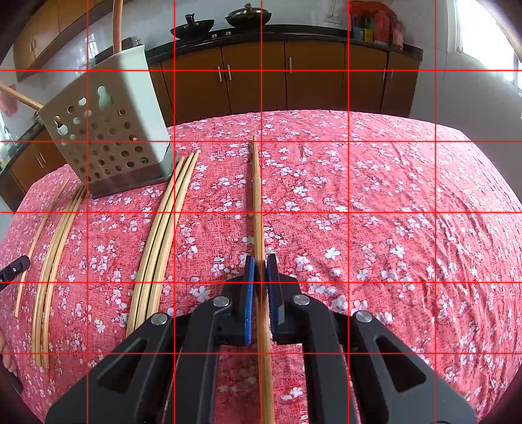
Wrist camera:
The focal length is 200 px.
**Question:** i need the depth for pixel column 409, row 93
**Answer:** 1121 mm.

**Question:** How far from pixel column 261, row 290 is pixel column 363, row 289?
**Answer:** 67 mm.

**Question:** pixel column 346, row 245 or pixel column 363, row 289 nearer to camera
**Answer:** Pixel column 363, row 289.

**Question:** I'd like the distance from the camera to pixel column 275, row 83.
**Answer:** 1091 mm.

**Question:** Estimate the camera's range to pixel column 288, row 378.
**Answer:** 82 mm.

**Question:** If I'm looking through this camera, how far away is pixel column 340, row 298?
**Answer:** 110 mm.

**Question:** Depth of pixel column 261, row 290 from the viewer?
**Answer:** 110 mm.

